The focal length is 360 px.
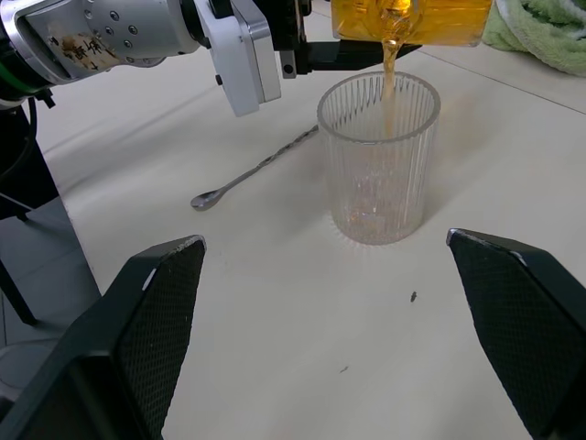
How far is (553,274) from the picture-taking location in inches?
2.70

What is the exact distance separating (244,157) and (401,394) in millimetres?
233

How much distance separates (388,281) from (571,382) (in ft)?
0.59

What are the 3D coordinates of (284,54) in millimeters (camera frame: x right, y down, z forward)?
(-6, -104, 232)

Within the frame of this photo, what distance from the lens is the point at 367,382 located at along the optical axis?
201 mm

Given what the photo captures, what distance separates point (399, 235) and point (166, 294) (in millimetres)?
206

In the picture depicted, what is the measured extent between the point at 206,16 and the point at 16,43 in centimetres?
15.4

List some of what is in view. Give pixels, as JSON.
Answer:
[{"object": "clear square glass bottle", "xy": [412, 21]}, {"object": "ribbed clear glass", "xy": [377, 159]}]

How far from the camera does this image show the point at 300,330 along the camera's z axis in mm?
226

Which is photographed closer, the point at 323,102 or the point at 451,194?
the point at 323,102

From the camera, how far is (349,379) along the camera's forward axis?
20.3cm

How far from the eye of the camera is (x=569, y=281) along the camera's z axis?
6.7 centimetres

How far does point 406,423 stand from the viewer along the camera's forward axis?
185 mm

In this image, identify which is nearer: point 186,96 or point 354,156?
point 354,156

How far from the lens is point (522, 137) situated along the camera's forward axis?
0.967 ft

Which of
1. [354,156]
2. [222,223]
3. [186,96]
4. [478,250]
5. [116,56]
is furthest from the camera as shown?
[186,96]

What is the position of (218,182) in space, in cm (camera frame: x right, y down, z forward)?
(-6.7, -3.0, 32.1)

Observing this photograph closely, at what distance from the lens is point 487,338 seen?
86mm
